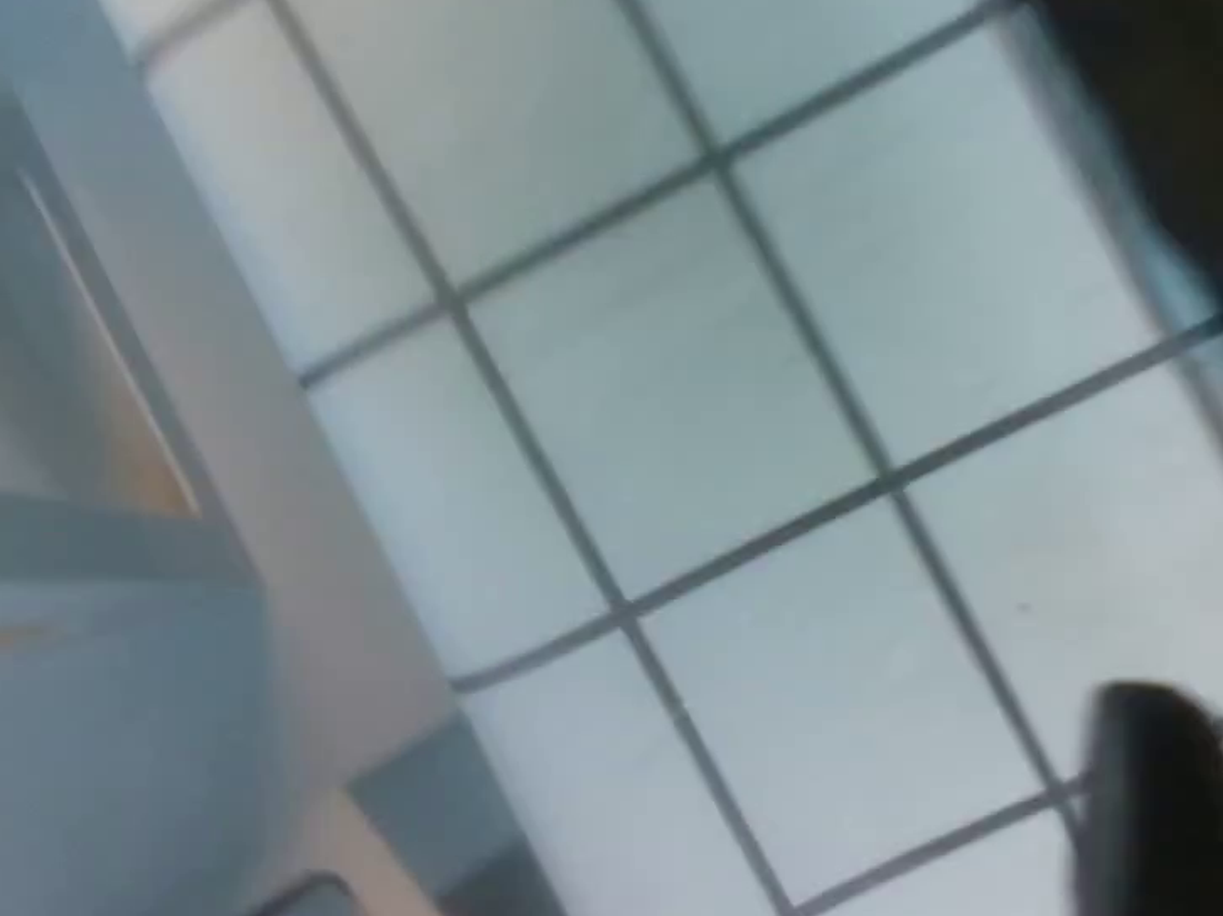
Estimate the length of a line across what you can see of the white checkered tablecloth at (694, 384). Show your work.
Actual size: about 11.1 cm
Endpoints: (383, 542), (1116, 171)
Size in the image = sqrt((1116 - 383)^2 + (542 - 171)^2) = 822 px
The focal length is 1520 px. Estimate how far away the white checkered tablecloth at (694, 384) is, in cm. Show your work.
Depth = focal length * actual size / size in the image = 1520 * 11.1 / 822 = 20.5 cm
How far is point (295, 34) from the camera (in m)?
0.206
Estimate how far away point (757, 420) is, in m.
0.206
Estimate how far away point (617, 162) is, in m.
0.203
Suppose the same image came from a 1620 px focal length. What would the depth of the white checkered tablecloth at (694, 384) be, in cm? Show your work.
Depth = focal length * actual size / size in the image = 1620 * 11.1 / 822 = 21.9 cm
